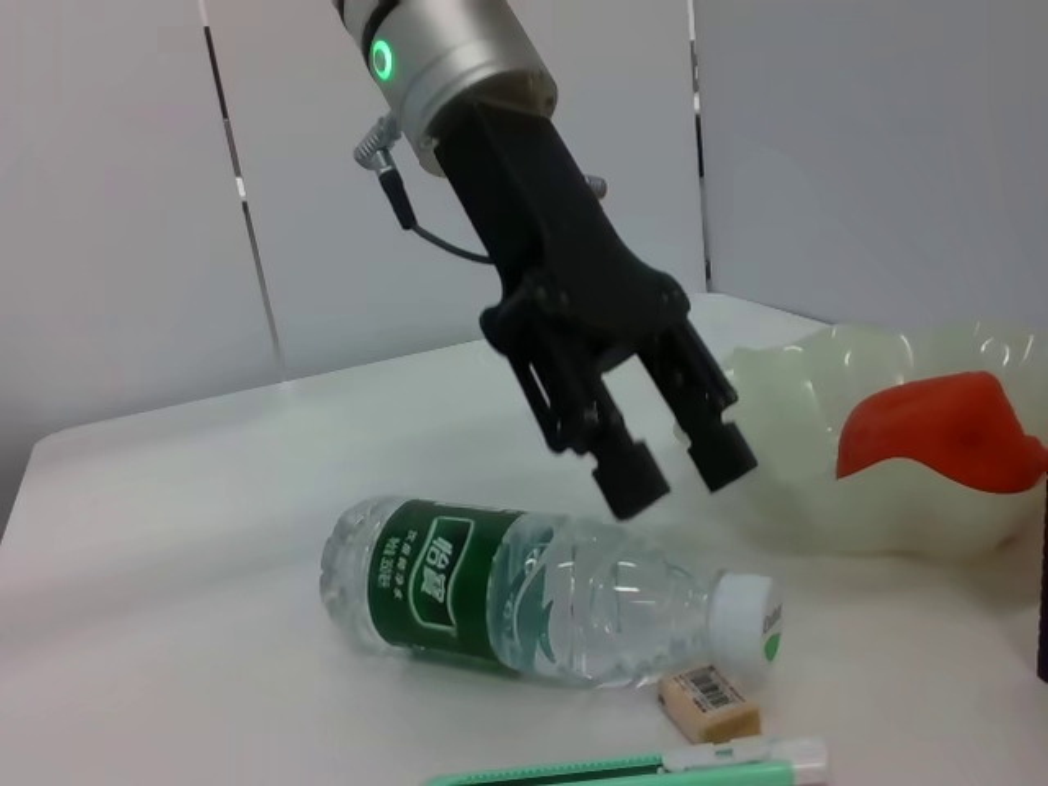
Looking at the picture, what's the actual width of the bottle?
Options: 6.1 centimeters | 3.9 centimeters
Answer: 6.1 centimeters
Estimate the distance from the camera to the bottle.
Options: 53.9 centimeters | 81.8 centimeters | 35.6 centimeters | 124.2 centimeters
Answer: 35.6 centimeters
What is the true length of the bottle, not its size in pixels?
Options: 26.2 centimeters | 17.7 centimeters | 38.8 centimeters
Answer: 17.7 centimeters
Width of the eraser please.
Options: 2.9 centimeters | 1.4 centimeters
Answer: 2.9 centimeters
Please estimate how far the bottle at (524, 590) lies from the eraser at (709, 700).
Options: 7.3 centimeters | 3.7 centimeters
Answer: 7.3 centimeters
